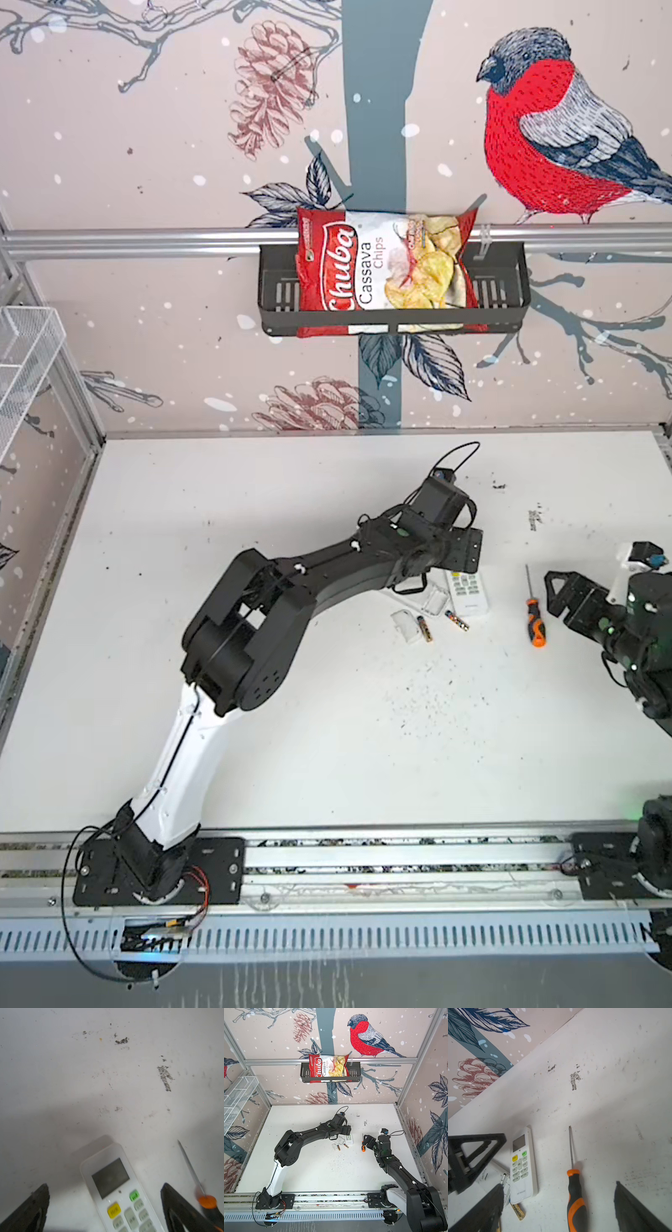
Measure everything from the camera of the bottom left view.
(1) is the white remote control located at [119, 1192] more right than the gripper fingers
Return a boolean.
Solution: true
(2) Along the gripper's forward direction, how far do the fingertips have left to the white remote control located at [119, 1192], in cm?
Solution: 2.5 cm
